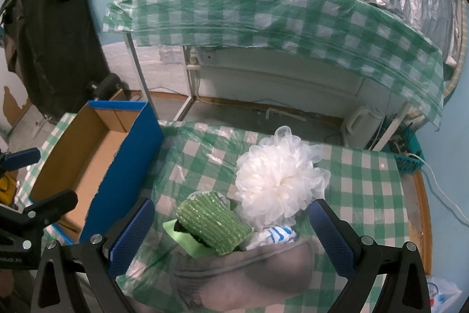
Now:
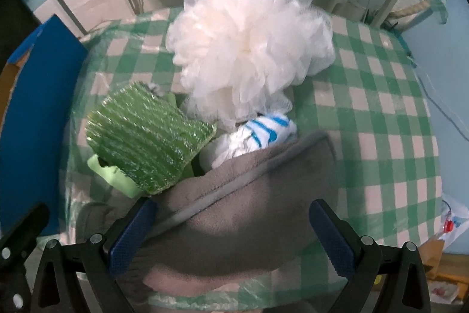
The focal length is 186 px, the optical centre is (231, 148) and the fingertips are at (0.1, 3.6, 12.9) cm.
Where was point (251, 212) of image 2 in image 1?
[264, 272]
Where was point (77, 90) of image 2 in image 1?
[158, 169]
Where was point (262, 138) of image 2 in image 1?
[275, 238]
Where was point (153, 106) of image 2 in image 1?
[222, 211]
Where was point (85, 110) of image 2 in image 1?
[165, 189]
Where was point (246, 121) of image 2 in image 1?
[269, 227]
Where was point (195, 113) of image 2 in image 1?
[242, 217]
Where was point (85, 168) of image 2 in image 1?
[159, 227]
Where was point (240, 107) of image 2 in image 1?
[267, 221]
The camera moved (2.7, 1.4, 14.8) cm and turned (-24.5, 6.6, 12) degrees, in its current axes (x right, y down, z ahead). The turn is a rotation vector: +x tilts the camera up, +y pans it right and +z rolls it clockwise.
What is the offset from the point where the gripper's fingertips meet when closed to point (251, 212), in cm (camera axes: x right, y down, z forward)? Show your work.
Match in image 1: (264, 272)
Lens distortion: too large to triangulate
Depth by eye ≈ 11.8 cm
Right of the camera ≈ 1.3 cm
Down from the camera ≈ 4.3 cm
Offset = (right, down, depth) - fingertips = (1.3, 4.3, 11.8) - (0.1, 3.6, 12.9) = (1.2, 0.7, -1.1) cm
Is that point where the fingertips would close? yes
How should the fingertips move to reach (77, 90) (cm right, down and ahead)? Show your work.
Match in image 1: (158, 169)
Lens distortion: too large to triangulate
Depth by eye ≈ 19.1 cm
Right of the camera ≈ -22.7 cm
Down from the camera ≈ -8.5 cm
Offset = (right, down, depth) - fingertips = (-22.7, -8.5, 19.1) - (0.1, 3.6, 12.9) = (-22.8, -12.1, 6.2) cm
Is that point where the fingertips would close? no
